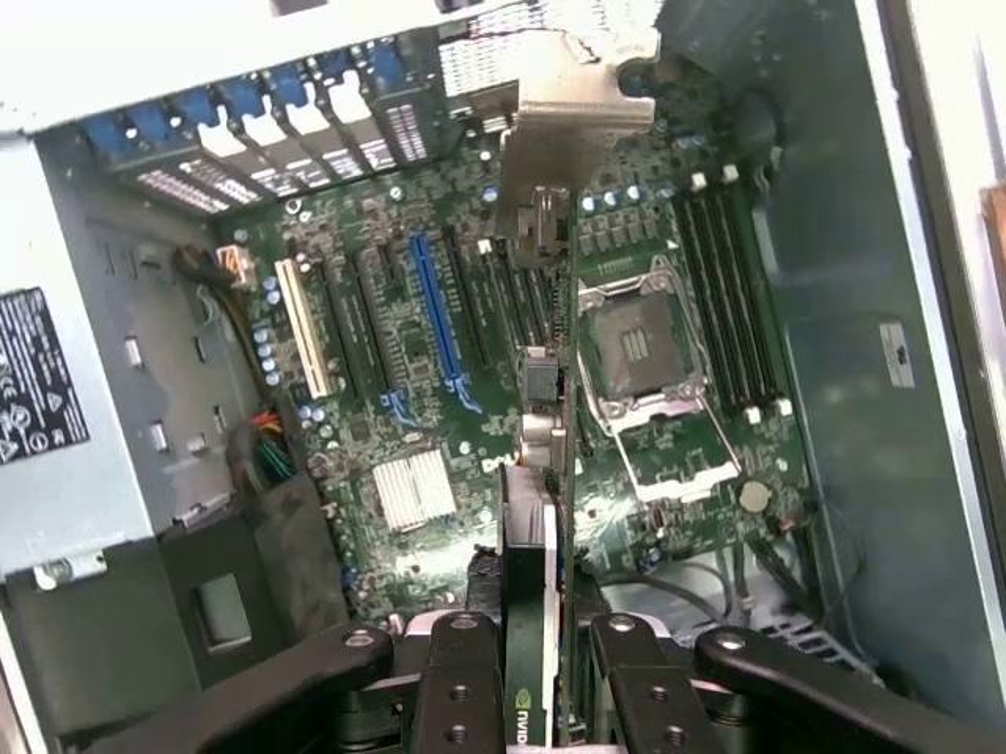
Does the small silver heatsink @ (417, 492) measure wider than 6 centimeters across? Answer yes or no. No.
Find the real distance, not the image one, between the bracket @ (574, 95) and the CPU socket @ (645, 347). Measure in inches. 11.6
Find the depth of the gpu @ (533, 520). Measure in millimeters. 133
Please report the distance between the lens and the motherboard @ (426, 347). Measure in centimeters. 39.1
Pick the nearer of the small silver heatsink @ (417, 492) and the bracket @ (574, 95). bracket
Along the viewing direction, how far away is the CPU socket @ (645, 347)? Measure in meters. 0.393
